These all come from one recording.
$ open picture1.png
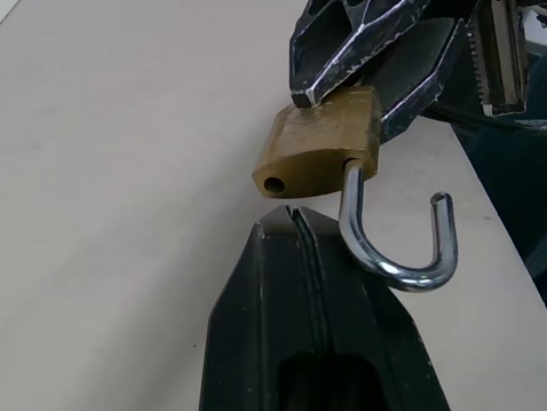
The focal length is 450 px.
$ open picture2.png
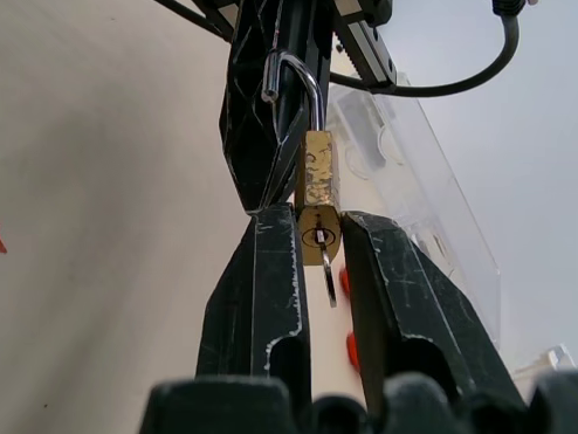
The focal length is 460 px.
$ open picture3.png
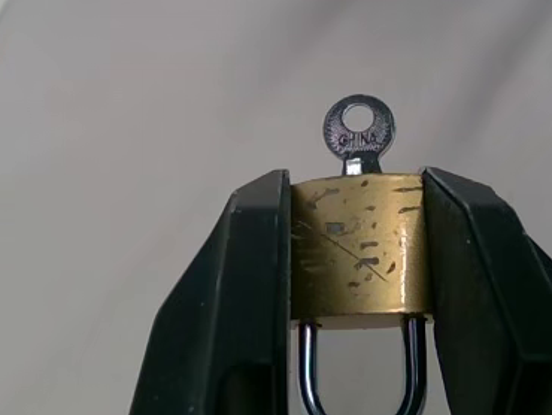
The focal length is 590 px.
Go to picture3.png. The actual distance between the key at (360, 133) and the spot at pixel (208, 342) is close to 0.05 metres.
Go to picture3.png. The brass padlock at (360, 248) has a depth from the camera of 0.09 metres.
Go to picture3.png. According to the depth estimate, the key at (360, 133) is 0.10 metres from the camera.
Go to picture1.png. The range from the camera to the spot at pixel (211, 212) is 0.25 metres.
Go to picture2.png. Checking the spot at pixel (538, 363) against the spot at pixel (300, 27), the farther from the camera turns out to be the spot at pixel (538, 363).
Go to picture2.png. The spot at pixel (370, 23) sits 0.15 metres from the camera.
